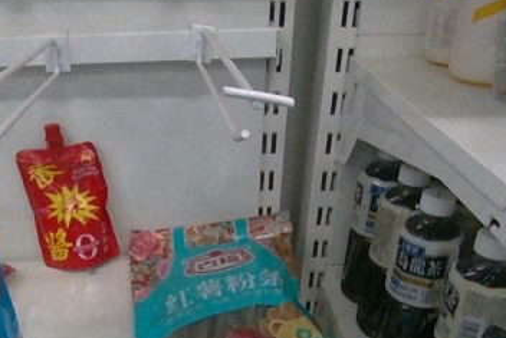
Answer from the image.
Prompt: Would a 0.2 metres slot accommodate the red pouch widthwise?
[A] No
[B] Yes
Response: B

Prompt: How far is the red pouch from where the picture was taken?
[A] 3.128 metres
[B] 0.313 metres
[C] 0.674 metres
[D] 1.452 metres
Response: C

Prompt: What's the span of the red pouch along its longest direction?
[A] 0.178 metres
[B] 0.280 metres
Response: A

